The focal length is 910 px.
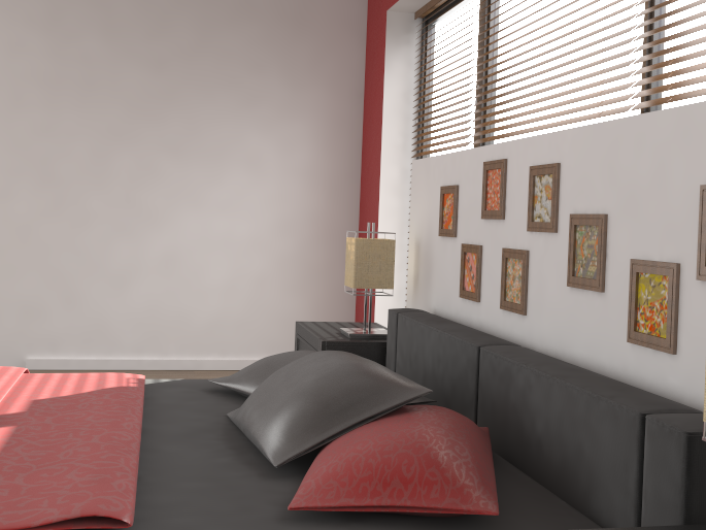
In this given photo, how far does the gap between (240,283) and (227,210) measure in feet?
1.44

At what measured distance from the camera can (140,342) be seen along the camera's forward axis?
5.38m

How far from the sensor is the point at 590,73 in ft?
10.0

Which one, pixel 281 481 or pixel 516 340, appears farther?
pixel 516 340

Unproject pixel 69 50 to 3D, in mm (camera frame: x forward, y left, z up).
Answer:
(5200, 1617, 1227)

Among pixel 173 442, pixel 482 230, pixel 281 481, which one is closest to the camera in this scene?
pixel 281 481

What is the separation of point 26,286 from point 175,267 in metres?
0.83

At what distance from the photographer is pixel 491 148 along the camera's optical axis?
10.3 ft

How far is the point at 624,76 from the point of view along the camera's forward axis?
2792 millimetres

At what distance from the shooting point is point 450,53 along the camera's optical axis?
15.4 feet

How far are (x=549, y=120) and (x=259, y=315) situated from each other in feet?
8.44

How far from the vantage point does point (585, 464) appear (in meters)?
2.00

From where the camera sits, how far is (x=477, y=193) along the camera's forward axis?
326 centimetres

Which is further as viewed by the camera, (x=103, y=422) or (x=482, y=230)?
(x=482, y=230)

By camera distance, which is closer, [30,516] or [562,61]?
[30,516]

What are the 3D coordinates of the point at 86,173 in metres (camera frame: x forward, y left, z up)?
(5.26, 1.53, 0.52)

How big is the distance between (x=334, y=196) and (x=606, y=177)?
3.34 metres

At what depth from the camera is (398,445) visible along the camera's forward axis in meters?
1.96

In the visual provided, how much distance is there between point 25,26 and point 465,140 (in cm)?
261

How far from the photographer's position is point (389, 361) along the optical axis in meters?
3.68

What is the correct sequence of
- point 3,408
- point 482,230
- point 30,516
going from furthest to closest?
point 482,230 → point 3,408 → point 30,516

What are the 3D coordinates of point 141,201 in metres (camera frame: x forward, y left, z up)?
(5.33, 1.23, 0.37)

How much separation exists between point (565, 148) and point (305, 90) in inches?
124
